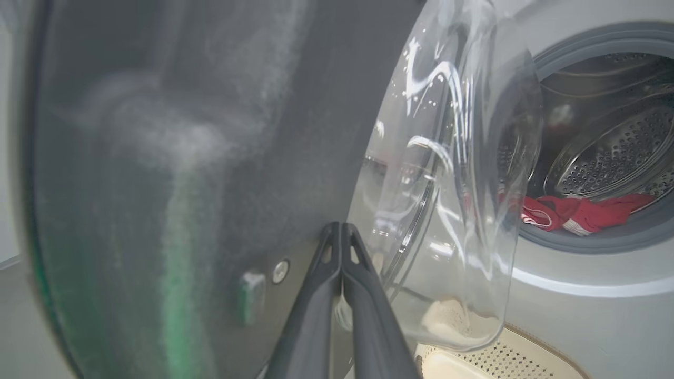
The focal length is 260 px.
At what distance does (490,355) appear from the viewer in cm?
47.2

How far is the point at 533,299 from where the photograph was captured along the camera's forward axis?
1.462 ft

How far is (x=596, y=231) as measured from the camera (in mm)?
388

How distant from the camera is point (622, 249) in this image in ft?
1.193

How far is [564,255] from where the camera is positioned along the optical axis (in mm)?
408

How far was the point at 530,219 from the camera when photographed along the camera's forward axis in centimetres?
42.8

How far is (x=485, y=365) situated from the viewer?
1.572ft
